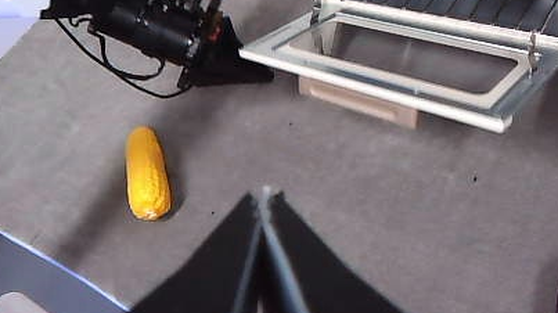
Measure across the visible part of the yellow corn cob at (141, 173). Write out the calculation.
True span ≈ 4.3 cm
Edges: (126, 174), (165, 172)
Span in the image = √((165 - 126)² + (174 - 172)²) = 39 px
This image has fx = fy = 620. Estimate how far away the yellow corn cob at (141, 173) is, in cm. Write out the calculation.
Depth = focal length · true span / span in the image = 620 · 4.3 / 39 = 68.4 cm
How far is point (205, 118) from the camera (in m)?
0.775
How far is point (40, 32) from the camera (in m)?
1.028
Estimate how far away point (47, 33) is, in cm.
101.8
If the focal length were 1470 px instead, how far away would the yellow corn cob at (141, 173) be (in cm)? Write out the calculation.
Depth = focal length · true span / span in the image = 1470 · 4.3 / 39 = 162.1 cm
